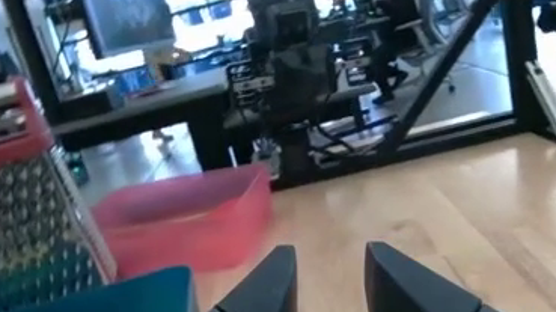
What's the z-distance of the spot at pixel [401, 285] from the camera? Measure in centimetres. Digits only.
8.1
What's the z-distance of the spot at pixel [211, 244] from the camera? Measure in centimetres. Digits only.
54.9
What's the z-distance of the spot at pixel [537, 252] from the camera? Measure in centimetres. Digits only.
42.6
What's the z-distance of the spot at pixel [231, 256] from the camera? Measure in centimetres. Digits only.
54.9
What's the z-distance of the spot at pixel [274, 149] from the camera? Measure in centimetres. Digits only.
78.2
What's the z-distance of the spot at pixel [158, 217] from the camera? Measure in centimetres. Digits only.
76.4
